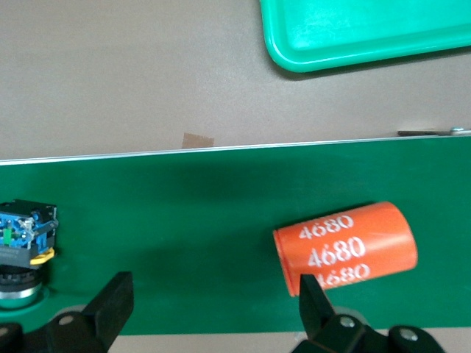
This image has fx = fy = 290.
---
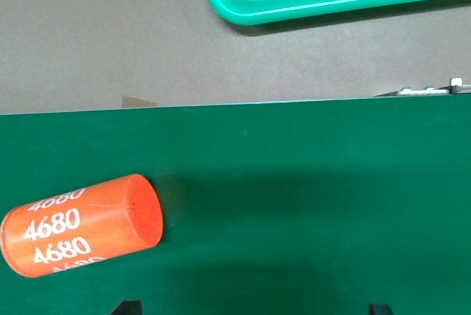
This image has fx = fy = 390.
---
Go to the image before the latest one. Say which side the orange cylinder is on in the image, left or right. Right.
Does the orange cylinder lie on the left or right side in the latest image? Left.
